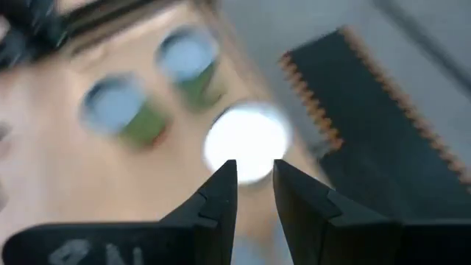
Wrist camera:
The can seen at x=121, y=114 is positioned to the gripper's left.
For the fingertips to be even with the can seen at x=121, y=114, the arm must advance 5.3 inches.
